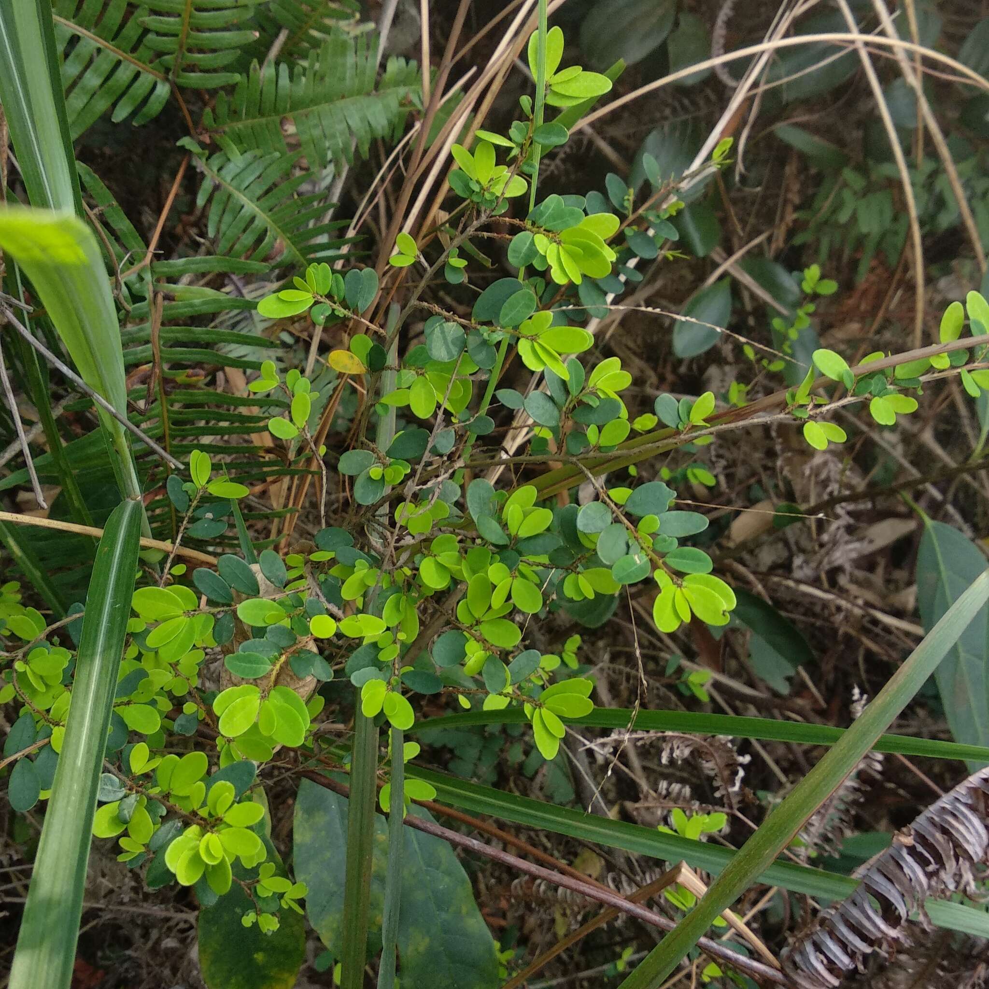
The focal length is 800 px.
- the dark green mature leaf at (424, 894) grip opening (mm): 71
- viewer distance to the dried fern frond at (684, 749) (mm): 396
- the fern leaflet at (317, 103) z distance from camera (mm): 419
